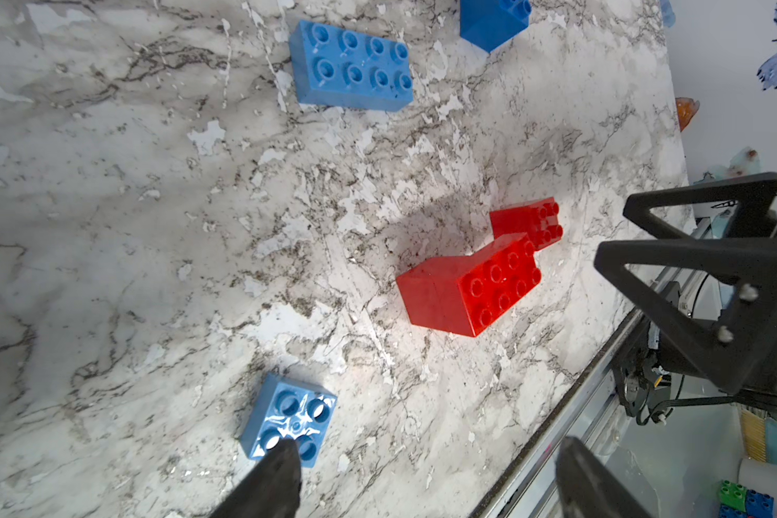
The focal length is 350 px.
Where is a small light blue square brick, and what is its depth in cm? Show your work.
Pixel: (290, 419)
Edges: (252, 411), (324, 436)
Size in pixels = √((324 − 252)² + (436 − 411)²) = 76 px
Physical size ≈ 3.7 cm
Distance from the camera = focal length × physical size ÷ size in pixels = 350 × 3.7 ÷ 76 = 17.0 cm
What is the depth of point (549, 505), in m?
0.08
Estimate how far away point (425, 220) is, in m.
0.24
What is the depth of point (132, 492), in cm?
14.6
